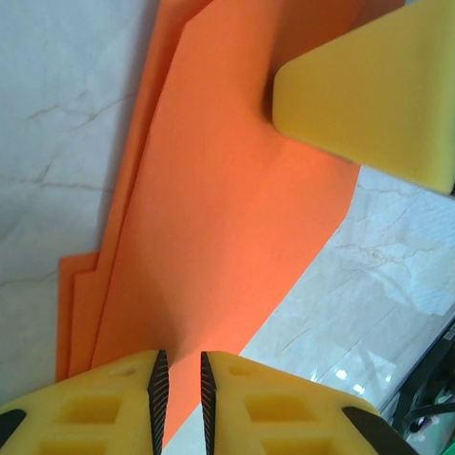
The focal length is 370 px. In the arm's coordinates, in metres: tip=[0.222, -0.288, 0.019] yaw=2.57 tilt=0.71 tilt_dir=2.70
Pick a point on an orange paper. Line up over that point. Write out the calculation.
Orange paper: at (231, 218)
Where the gripper would land: (171, 360)
Gap right in the image ≈ 0.019 m
Gap up in the image ≈ 0.035 m
Image right, in the arm's axes = (cos(yaw), sin(yaw)) = (cos(2.57), sin(2.57)) = (-0.841, 0.541)
Image up, in the arm's axes = (-sin(yaw), cos(yaw)) = (-0.541, -0.841)
Move = gap right × image right + gap up × image up = 0.019 × (-0.841, 0.541) + 0.035 × (-0.541, -0.841) = (-0.035, -0.019) m
Target = tip + move = (0.222, -0.288) + (-0.035, -0.019) = (0.187, -0.307) m
Length of the move = √((-0.035)² + (-0.019)²) = 0.040 m
Already lined up (within 0.02 m)? 0.040 ≥ 0.02, so no
